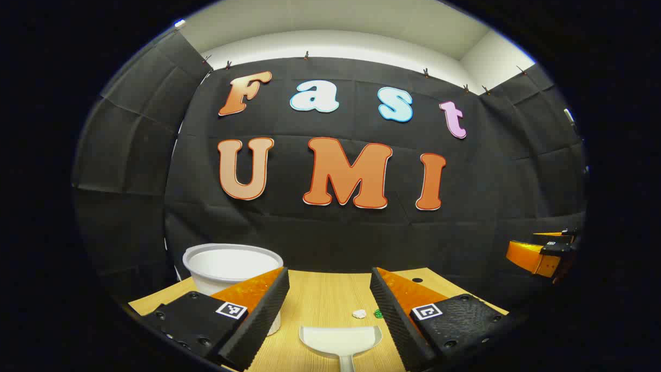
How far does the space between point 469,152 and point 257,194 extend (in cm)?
92.4

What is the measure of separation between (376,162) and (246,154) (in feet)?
1.542

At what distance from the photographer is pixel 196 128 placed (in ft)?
1.823

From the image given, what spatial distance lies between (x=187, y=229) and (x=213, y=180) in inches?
12.45

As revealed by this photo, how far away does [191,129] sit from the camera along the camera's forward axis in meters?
0.554

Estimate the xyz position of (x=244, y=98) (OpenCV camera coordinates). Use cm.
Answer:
(-35.9, -42.0, 56.6)

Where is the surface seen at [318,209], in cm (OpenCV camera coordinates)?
(-4.2, 9.3, 58.1)

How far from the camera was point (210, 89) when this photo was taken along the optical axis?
560 millimetres

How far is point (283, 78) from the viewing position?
570 mm

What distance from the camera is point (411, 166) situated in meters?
0.579

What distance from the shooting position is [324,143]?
0.573 meters

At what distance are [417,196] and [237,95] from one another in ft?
2.876

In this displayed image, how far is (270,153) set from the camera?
0.569 meters

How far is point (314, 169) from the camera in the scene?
572 millimetres

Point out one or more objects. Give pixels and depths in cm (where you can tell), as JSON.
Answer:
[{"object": "bench", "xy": [330, 295], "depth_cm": 45.7}, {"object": "white garbage bin", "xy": [230, 268]}, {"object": "white dustpan", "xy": [341, 340]}, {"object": "green scrap", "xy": [378, 313]}]
